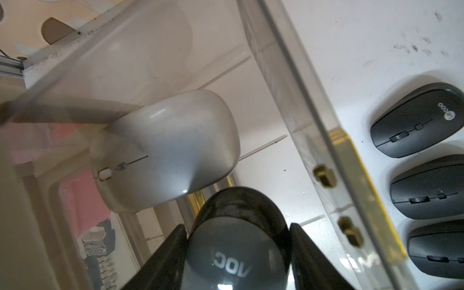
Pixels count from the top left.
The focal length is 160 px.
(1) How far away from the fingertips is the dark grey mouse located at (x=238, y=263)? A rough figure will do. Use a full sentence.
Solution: The straight-line distance between the gripper tips and the dark grey mouse located at (x=238, y=263) is 19 millimetres.
